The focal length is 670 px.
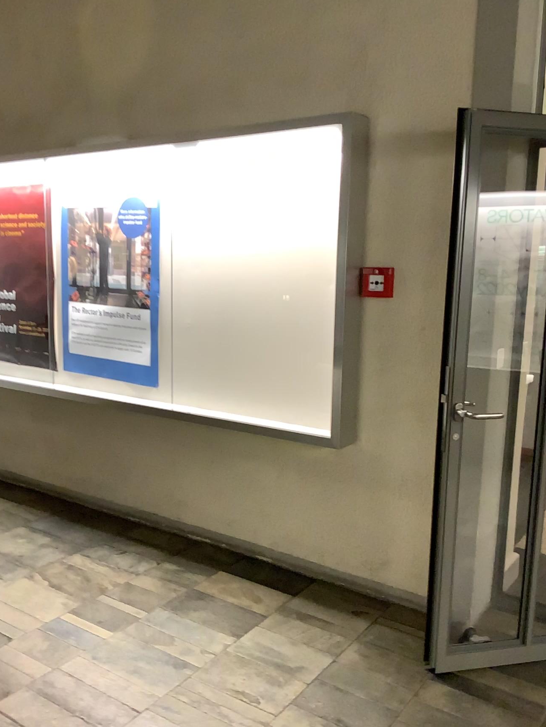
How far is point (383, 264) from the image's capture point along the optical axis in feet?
10.0

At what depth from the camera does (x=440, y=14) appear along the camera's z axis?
2785mm

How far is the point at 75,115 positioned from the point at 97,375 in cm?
158

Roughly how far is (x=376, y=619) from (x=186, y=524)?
1313 millimetres

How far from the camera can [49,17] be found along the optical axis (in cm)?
409

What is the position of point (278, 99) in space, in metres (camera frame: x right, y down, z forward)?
(0.03, -1.28, 3.26)

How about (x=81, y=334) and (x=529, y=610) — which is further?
(x=81, y=334)

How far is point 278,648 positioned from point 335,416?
105 cm

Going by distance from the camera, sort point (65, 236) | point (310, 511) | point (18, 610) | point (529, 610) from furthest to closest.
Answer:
point (65, 236), point (310, 511), point (18, 610), point (529, 610)

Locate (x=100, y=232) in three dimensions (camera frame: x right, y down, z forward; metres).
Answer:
(-1.02, -0.77, 3.97)

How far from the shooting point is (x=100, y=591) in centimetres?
324

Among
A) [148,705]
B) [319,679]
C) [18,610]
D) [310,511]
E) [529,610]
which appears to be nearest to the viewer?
[148,705]

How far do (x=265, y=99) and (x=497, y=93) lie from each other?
1.13 m

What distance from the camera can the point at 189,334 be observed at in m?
3.69

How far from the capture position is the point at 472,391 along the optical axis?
277cm

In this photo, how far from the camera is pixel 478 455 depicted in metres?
2.93

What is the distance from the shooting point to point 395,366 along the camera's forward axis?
10.0ft

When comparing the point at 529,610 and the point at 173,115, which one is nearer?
the point at 529,610

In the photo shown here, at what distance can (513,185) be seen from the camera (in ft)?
8.67

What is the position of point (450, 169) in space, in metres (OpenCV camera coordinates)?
(0.72, -0.79, 2.76)

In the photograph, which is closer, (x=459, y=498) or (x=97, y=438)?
(x=459, y=498)

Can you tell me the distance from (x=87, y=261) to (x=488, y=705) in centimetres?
311

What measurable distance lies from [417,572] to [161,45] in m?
3.02
